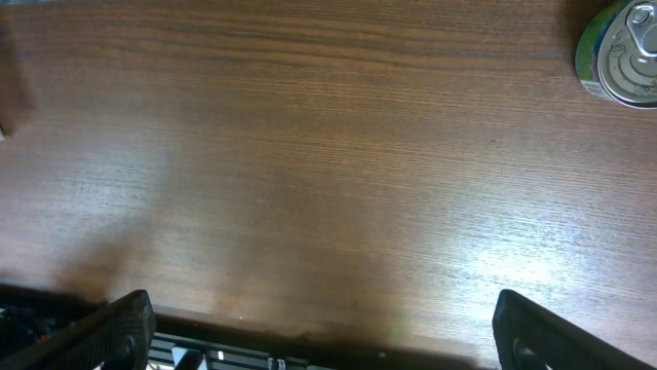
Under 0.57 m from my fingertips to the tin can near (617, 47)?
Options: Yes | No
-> Yes
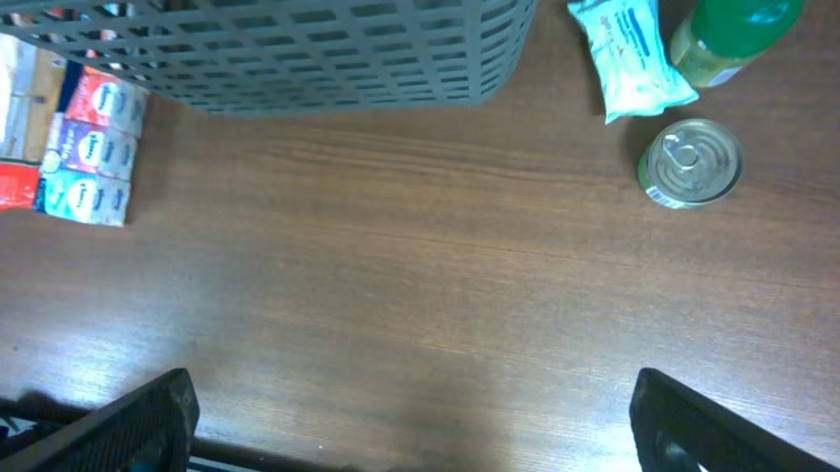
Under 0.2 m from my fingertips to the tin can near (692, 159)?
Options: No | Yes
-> No
